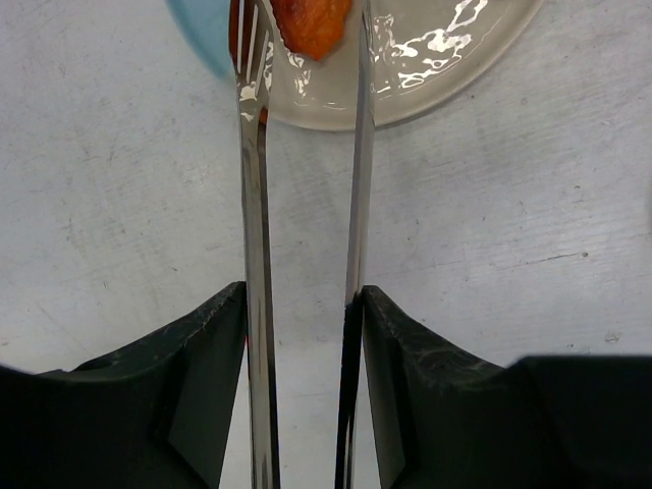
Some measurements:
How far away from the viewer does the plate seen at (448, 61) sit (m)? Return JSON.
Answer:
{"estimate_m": 0.192}
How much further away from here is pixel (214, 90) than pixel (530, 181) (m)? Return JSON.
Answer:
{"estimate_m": 0.036}
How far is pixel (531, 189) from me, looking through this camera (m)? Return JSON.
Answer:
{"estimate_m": 0.203}
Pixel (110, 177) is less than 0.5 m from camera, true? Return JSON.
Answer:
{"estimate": true}
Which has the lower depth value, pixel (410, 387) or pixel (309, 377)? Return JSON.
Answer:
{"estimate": "pixel (410, 387)"}
